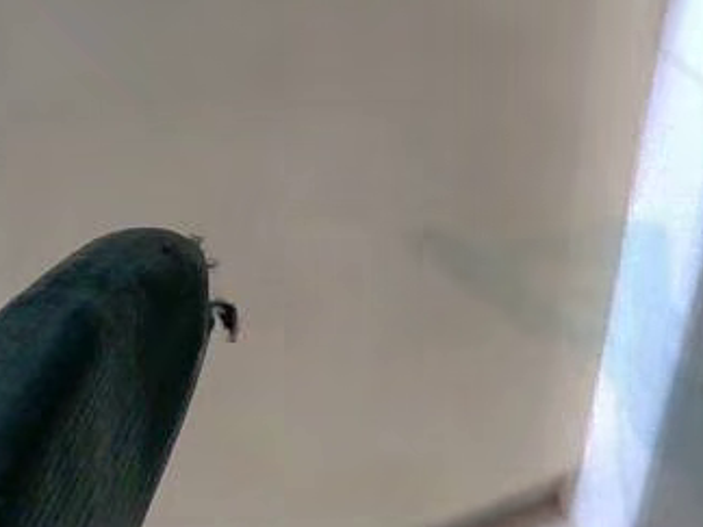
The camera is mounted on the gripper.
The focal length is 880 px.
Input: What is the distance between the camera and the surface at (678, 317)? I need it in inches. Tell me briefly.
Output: It's 25.1 inches away.
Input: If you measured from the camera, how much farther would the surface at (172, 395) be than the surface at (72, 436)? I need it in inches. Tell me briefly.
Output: 0.9 inches.
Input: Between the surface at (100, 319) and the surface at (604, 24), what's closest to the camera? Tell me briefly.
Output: Should be the surface at (100, 319).
